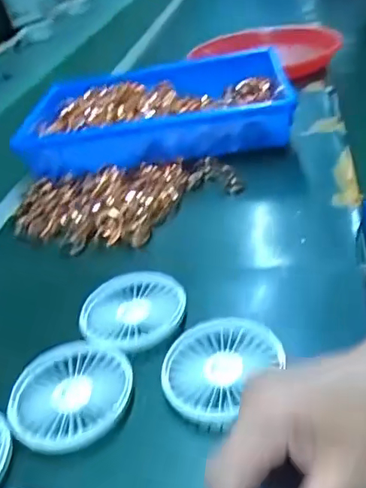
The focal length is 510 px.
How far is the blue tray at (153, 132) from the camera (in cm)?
73.6
